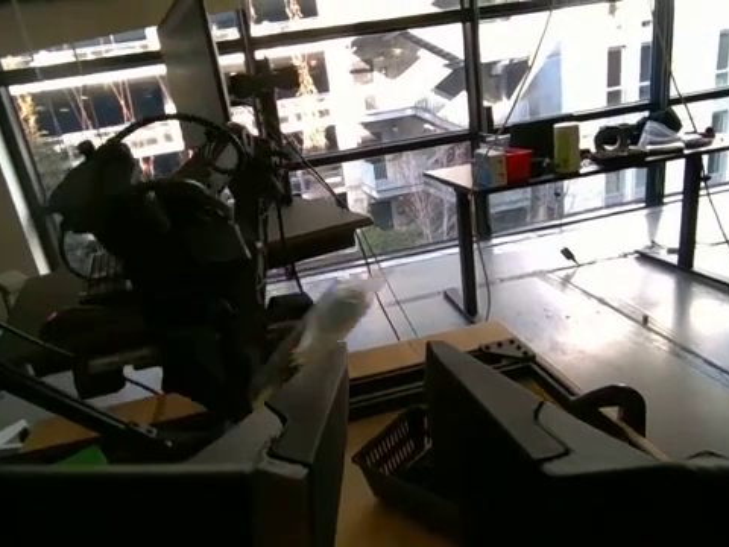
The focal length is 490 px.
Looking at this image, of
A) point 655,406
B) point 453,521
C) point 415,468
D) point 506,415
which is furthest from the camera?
point 655,406

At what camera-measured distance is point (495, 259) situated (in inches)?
142.39

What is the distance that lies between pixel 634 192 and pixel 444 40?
1902mm

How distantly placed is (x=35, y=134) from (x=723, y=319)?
417.9cm

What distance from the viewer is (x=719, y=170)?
414.1cm

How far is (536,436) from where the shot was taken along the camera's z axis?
0.064 m

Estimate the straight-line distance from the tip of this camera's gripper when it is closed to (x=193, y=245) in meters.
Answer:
0.313

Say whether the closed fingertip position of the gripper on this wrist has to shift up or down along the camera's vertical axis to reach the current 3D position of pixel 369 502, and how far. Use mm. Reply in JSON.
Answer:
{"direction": "down", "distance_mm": 223}

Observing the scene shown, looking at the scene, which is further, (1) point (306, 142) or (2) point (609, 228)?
(2) point (609, 228)

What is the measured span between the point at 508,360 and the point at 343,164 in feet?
9.899

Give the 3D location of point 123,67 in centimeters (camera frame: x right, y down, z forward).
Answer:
(-157.7, -134.8, 314.1)

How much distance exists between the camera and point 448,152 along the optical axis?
11.977ft

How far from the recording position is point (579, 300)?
294.0cm

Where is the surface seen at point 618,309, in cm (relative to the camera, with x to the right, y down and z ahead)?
(140.4, 19.7, 275.7)

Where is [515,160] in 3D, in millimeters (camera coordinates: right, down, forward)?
(707, -531, 2330)

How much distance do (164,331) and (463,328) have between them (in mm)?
599

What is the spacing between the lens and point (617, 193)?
3894 mm

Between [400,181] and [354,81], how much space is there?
77.5cm

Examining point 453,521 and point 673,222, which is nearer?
point 453,521

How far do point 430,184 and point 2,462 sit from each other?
10.952ft

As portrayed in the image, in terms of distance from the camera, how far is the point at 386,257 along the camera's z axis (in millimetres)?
3806

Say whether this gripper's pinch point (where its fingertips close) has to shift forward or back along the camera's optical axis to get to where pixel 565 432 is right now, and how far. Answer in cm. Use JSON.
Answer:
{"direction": "back", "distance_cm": 4.4}

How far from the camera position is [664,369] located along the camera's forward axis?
2177mm

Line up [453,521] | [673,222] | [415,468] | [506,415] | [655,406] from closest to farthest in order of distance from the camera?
[506,415], [453,521], [415,468], [655,406], [673,222]

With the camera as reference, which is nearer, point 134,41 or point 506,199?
point 134,41

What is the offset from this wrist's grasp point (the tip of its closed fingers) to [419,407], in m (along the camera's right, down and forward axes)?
(0.057, 0.137, 0.463)

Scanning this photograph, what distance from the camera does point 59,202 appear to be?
354mm
